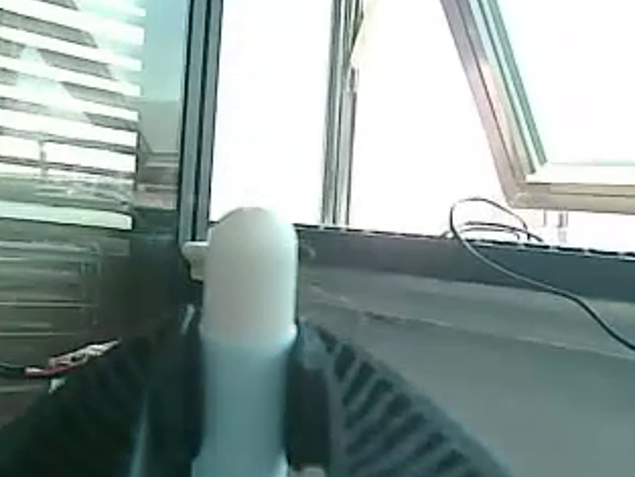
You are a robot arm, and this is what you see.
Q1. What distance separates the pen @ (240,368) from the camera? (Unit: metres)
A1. 0.123 metres

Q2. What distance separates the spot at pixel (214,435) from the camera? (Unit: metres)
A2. 0.125 metres

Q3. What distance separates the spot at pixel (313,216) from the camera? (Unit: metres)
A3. 0.944 metres

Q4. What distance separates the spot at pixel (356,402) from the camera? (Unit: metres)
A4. 0.110 metres

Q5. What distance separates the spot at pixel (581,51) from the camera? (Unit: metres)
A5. 0.999 metres

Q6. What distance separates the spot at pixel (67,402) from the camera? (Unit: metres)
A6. 0.108 metres

